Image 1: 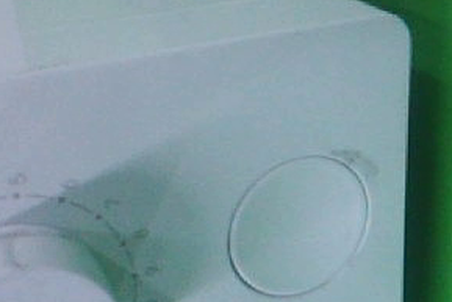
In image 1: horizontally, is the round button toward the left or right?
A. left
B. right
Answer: B
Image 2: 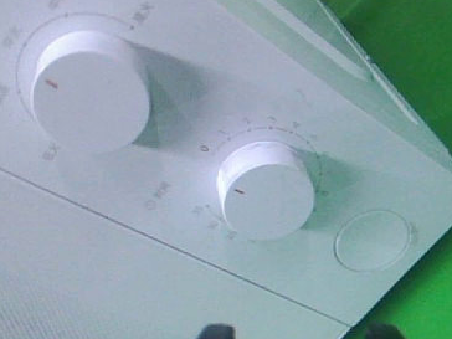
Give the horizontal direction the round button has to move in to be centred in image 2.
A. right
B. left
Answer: A
